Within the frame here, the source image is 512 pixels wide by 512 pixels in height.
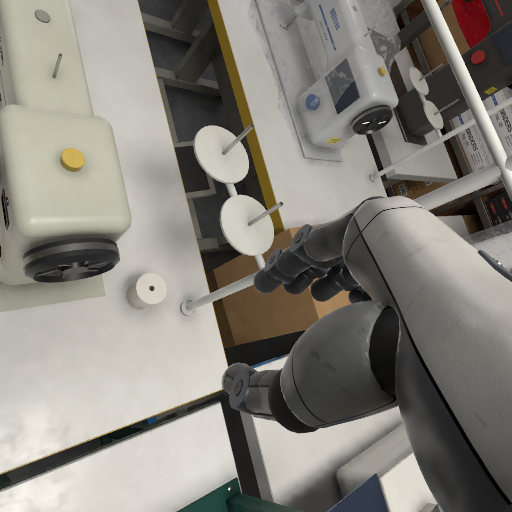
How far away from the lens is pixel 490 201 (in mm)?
1851

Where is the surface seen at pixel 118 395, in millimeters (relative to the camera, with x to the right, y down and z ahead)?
(-230, 233, 638)

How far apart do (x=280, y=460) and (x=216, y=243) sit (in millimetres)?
1010

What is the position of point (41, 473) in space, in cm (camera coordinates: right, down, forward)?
(-30.4, 30.8, 54.1)

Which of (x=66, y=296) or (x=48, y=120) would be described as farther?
(x=66, y=296)

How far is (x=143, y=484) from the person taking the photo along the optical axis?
0.611 metres

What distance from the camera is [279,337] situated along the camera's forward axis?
5.880ft

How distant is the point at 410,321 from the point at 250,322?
3.285 ft

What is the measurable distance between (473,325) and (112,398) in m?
0.661

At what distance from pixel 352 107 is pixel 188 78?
1.083 meters

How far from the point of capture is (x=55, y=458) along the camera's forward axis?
1144 millimetres

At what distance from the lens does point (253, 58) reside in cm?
114.7

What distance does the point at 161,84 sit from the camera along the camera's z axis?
175.8 cm

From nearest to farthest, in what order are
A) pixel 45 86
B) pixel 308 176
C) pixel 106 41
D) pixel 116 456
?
pixel 45 86 < pixel 116 456 < pixel 106 41 < pixel 308 176

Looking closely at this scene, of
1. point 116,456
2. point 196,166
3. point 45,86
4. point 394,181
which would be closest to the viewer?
point 45,86

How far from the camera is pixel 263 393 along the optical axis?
0.464ft

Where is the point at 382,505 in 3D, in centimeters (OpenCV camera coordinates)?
(24.6, 48.6, 74.3)

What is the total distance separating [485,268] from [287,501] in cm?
83.0

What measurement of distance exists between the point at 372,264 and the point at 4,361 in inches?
24.50

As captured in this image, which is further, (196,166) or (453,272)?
(196,166)

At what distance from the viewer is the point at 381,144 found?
1.496 meters

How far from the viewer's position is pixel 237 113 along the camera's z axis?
1.613 m

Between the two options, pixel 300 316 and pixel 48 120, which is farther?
pixel 300 316
